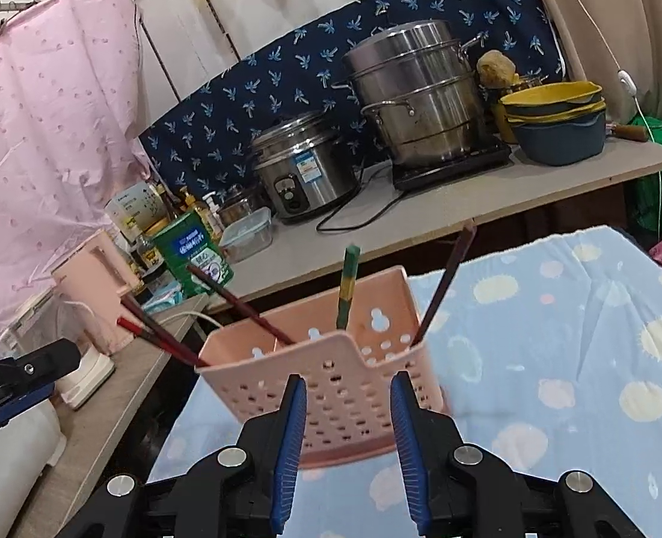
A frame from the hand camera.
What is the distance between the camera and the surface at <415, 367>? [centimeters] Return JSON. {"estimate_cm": 28.1}
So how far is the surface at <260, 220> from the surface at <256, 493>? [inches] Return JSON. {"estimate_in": 36.1}
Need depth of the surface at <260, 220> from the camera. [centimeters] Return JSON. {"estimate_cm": 95.3}
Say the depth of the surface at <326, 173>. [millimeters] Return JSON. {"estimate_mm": 950}
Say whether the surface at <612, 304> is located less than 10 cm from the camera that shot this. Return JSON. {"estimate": false}
